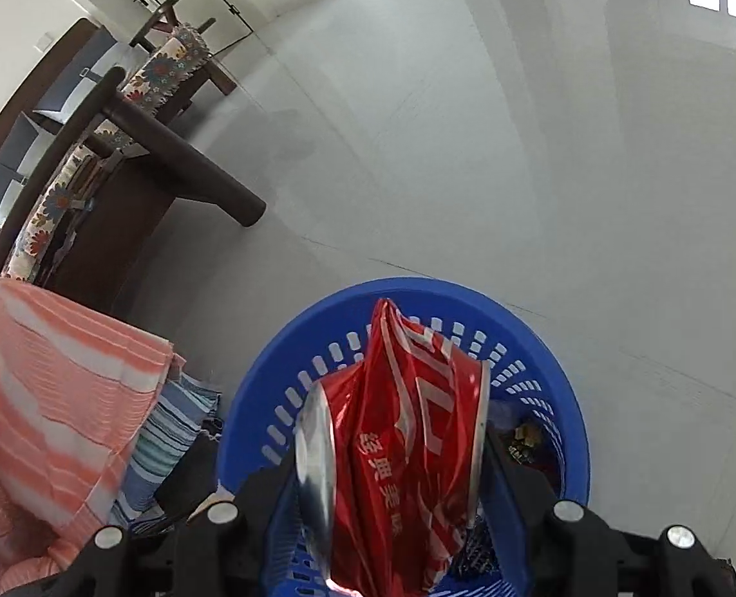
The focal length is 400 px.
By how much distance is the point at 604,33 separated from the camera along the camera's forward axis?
691 mm

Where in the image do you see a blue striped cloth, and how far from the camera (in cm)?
[161,453], 43.2 cm

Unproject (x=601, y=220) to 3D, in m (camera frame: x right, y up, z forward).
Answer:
(0.331, 0.120, 0.491)

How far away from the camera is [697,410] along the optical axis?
320 millimetres

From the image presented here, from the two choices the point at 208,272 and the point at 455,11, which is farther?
the point at 455,11

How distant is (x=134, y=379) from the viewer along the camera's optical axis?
15.84 inches

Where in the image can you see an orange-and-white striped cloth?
[44, 393]

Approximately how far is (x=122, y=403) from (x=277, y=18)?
2915mm

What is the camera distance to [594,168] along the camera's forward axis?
0.536 meters

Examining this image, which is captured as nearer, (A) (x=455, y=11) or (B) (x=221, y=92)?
(A) (x=455, y=11)

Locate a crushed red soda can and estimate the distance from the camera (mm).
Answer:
(399, 453), 99 mm

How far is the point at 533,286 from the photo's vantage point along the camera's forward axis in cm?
49.9

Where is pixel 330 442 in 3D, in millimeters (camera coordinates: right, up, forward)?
(-10, -36, 96)

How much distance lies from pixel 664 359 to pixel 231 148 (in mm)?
1343

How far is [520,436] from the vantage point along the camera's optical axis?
317 mm

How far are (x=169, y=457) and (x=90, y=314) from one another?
20.5cm

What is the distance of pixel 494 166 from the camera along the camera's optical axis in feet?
2.083

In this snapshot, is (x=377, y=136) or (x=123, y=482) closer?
(x=123, y=482)

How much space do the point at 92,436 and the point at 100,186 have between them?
36.23 inches

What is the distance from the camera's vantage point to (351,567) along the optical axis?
0.283 feet
